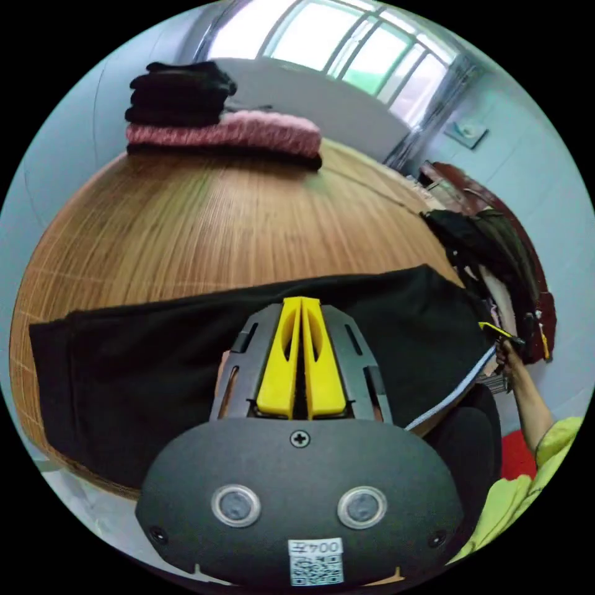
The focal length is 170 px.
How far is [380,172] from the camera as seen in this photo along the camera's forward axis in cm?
110.7

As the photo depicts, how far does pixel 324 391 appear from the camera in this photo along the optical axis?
0.217ft

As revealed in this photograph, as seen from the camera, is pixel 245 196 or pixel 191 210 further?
pixel 245 196

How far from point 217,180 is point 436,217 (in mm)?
1171

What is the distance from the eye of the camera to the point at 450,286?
40.3 centimetres

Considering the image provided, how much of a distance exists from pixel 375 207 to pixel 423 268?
33.0 centimetres

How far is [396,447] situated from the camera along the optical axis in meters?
0.040

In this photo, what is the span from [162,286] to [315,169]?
0.660 metres

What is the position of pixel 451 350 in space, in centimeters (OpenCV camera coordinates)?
(33.3, 10.3, 28.6)

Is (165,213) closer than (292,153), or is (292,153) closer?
(165,213)

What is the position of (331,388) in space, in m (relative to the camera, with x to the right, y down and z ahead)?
(0.013, 0.035, 0.067)

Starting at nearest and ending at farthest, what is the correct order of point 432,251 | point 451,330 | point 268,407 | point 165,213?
point 268,407 < point 165,213 < point 451,330 < point 432,251

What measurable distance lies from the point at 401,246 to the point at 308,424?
586 millimetres

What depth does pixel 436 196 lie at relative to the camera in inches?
59.62

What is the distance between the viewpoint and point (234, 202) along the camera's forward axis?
0.315m

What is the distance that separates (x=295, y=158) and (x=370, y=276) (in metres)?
0.507

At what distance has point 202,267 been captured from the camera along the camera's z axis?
225mm

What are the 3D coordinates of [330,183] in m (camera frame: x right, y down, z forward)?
(0.112, -0.424, 0.530)

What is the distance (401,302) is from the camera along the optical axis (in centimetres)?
30.0

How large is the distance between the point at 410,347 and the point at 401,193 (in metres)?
1.240

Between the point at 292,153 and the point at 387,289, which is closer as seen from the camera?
the point at 387,289

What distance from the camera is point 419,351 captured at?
0.258 m

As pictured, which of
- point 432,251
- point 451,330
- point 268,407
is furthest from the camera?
point 432,251
